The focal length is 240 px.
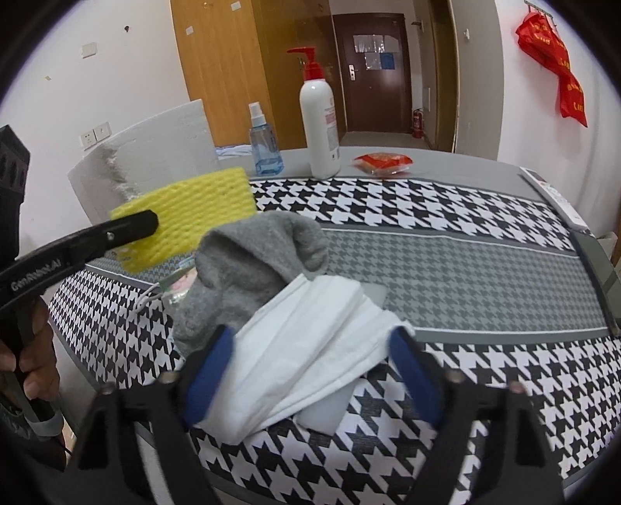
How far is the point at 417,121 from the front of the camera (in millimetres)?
2745

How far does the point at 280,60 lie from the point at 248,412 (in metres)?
1.750

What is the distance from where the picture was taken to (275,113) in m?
1.209

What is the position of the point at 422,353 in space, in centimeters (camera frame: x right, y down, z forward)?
(4.4, 3.5, 8.3)

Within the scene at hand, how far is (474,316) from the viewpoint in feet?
0.469

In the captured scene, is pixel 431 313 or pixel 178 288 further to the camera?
pixel 431 313

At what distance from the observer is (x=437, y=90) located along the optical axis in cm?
175.5

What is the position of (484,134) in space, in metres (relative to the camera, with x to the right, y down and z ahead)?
(1.034, -0.768, 0.969)

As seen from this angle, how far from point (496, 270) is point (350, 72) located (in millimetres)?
3771

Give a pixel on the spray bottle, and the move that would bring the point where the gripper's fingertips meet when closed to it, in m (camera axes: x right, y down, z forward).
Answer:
(264, 143), offset (-0.076, -0.231, 0.214)

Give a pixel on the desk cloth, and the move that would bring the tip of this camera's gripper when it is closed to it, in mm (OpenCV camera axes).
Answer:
(446, 272), offset (112, -30, 47)

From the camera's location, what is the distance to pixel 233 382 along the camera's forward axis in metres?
0.109

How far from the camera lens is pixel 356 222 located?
244mm

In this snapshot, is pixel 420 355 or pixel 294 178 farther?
pixel 294 178

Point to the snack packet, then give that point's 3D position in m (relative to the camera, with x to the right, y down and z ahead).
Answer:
(382, 162), at (0.102, -0.144, 0.305)

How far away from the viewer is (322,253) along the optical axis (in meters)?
0.184

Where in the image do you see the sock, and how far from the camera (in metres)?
(248, 280), 0.146 metres

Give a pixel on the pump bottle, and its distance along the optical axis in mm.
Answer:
(318, 124), 274 mm

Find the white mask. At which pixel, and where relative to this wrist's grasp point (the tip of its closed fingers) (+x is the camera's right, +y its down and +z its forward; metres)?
(310, 342), offset (-0.001, 0.005, -0.007)

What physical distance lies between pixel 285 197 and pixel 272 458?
0.289 meters

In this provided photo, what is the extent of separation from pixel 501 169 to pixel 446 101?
7.709 feet

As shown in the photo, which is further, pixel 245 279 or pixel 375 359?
pixel 245 279

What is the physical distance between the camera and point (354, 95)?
2.875m
